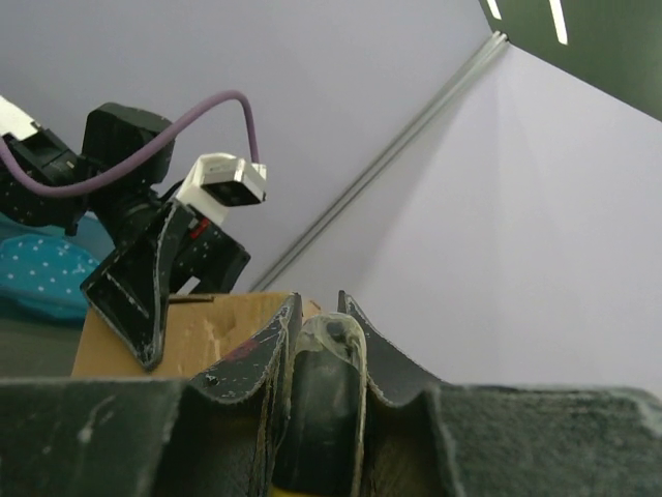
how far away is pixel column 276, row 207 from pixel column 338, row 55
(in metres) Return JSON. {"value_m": 0.370}
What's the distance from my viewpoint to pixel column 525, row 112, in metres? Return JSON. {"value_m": 0.853}
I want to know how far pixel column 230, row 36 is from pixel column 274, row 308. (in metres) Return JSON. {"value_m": 0.609}
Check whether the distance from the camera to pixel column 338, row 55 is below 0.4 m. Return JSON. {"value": false}
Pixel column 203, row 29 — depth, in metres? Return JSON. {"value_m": 0.675}
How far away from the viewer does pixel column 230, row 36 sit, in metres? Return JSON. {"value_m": 0.698}
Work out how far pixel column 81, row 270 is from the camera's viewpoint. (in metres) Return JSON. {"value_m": 0.792}
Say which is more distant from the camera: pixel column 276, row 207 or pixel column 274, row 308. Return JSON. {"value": "pixel column 276, row 207"}
